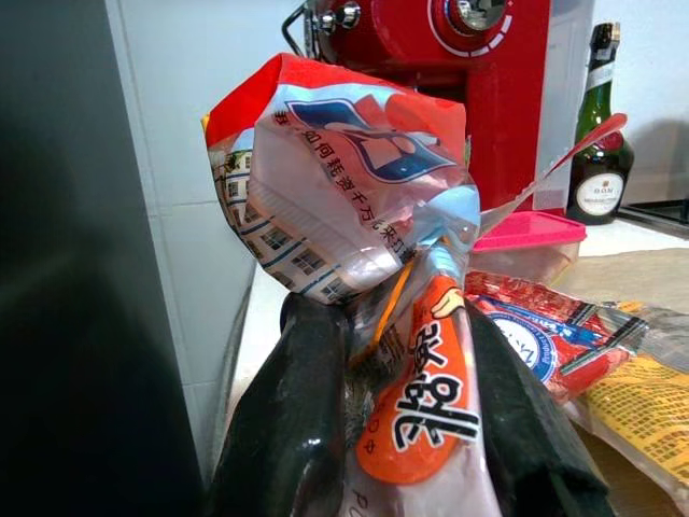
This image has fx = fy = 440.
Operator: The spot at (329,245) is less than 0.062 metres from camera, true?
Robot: no
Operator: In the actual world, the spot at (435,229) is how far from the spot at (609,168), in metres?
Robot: 0.555 metres
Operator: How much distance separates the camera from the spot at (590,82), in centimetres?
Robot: 54.3 centimetres
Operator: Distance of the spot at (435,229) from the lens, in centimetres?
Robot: 8.5 centimetres
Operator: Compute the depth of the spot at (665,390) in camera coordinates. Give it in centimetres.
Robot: 16.5 centimetres
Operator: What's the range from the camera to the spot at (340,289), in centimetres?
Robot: 8.9 centimetres
